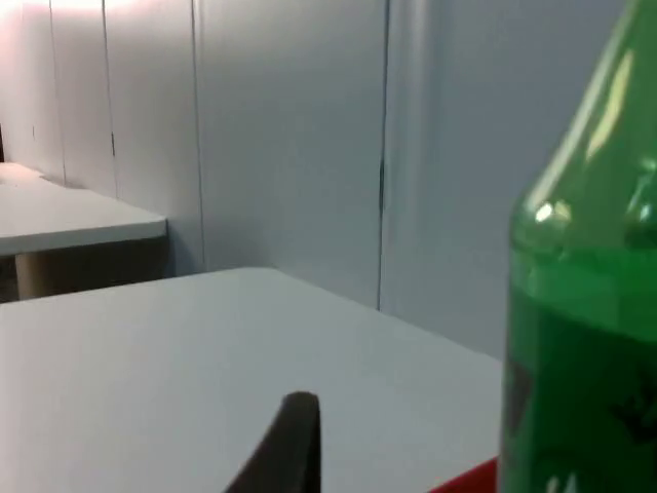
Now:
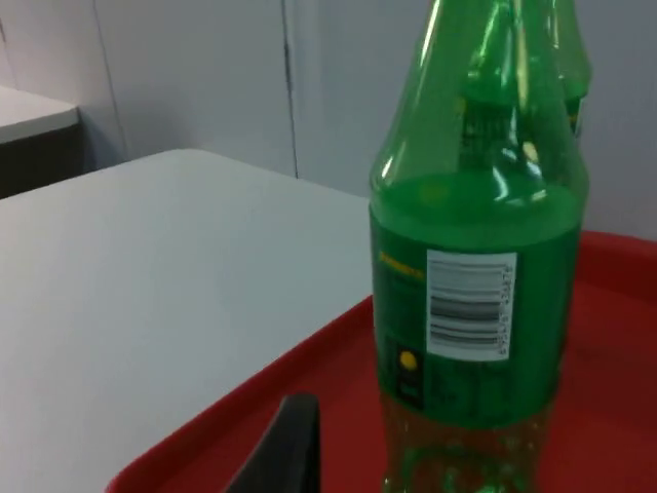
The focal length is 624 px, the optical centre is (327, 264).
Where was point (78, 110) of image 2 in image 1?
[167, 223]
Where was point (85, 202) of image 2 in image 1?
[138, 312]
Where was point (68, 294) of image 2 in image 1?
[74, 416]
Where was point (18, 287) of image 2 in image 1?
[24, 399]
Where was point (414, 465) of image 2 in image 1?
out of view
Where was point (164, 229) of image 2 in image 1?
[213, 351]
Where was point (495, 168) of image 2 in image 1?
out of view
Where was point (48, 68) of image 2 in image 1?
[147, 181]
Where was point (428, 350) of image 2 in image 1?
out of view
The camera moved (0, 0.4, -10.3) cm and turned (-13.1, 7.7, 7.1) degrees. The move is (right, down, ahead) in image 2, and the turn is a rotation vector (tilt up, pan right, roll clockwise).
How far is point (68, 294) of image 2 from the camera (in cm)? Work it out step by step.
In image 1: (74, 416)
Lens distortion: small
Without the rotation = (74, 416) rotated by (13.1, -7.7, -7.1) degrees = (-6, 311)
Parallax in x = -6 - 68 = -74 px
Pixels from centre = -6 - 327 = -333 px
Depth = (focal length × move right - pixels from centre × move ahead) / parallax = (624 × 0 - (-333) × (-10.3)) / (-74) = (0 - 3429.9) / (-74) = -3429.9 / (-74) = 46.4 cm
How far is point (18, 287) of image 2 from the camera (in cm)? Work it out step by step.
In image 1: (24, 399)
Lens distortion: small
Without the rotation = (24, 399) rotated by (13.1, -7.7, -7.1) degrees = (-64, 302)
Parallax in x = -64 - 18 = -82 px
Pixels from centre = -64 - 327 = -391 px
Depth = (focal length × move right - pixels from centre × move ahead) / parallax = (624 × 0 - (-391) × (-10.3)) / (-82) = (0 - 4027.3) / (-82) = -4027.3 / (-82) = 49.1 cm
